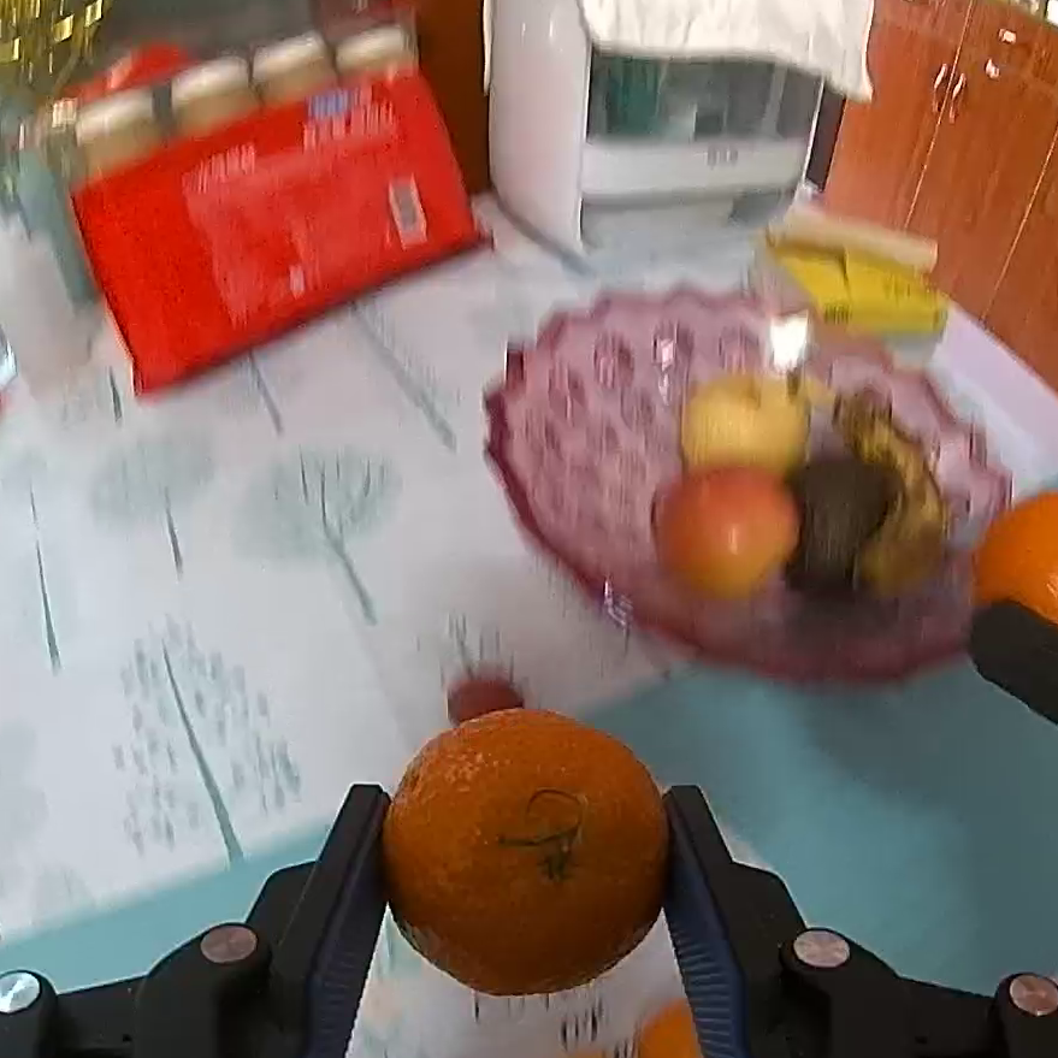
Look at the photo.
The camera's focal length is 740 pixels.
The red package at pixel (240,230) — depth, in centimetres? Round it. 41 centimetres.
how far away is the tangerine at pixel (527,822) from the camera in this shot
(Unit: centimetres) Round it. 10 centimetres.
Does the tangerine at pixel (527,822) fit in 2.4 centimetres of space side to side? No.
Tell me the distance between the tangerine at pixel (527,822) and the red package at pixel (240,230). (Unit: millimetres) 453 millimetres.
